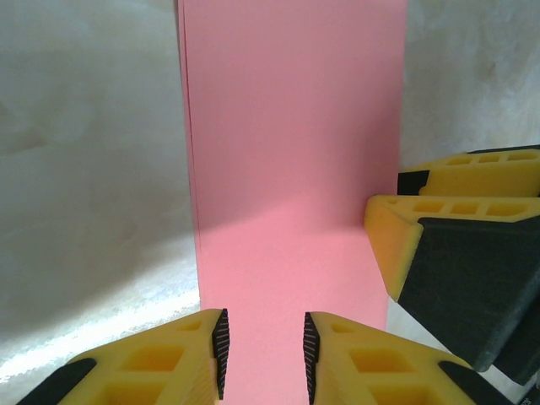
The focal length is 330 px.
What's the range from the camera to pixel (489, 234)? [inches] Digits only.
3.7
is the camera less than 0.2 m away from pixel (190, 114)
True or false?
true
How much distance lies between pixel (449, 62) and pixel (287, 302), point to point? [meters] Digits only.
0.149
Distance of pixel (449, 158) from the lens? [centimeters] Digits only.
16.5
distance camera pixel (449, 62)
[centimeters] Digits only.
17.3
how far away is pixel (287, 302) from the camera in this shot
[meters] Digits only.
0.145
